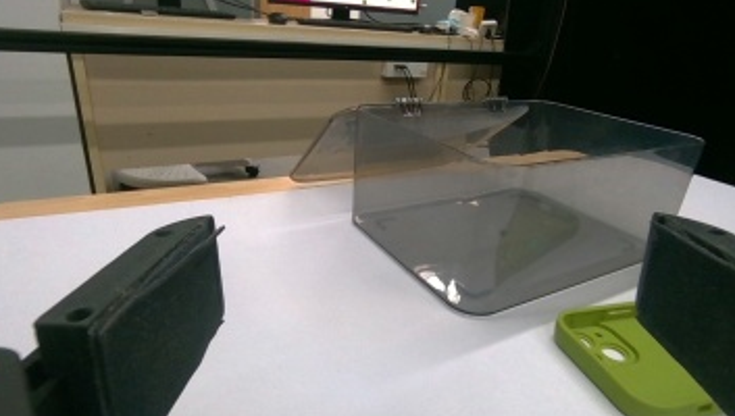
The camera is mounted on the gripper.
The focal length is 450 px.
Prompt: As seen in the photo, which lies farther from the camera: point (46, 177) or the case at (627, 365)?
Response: point (46, 177)

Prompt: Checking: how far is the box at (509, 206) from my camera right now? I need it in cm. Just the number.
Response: 25

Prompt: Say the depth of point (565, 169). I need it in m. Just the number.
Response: 0.25

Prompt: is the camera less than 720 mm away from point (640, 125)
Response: Yes.

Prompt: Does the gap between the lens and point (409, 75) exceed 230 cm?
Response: No.

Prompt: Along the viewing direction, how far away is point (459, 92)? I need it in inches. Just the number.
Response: 69

